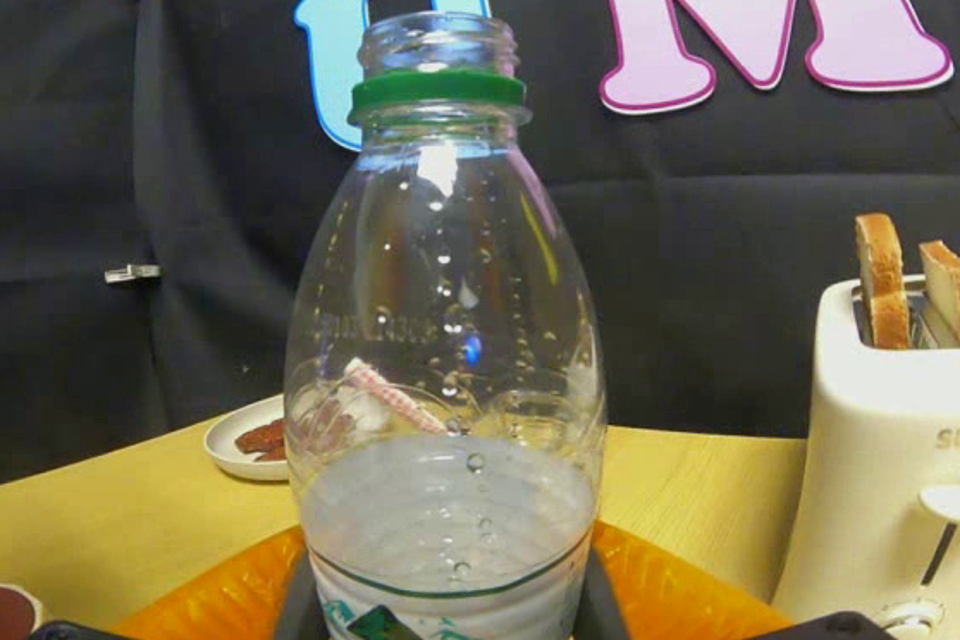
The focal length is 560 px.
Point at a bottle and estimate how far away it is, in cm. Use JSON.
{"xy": [443, 343], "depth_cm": 9.1}
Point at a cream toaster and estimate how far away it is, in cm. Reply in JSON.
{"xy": [909, 506], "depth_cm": 12.7}
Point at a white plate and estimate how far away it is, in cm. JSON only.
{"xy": [252, 415], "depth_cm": 61.9}
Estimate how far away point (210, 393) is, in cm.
97.5
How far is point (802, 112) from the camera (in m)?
0.389
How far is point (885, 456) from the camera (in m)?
0.135
